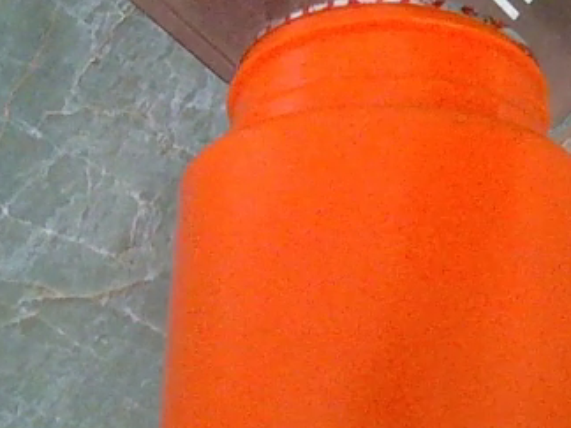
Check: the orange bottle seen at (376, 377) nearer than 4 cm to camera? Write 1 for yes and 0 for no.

0

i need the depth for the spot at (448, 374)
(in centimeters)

6.2 cm.

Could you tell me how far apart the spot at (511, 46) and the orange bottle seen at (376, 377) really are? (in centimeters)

4.3 cm.

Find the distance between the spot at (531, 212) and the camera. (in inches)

2.7 in.

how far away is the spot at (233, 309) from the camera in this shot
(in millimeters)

69 mm.

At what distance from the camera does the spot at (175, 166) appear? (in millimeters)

139 mm.

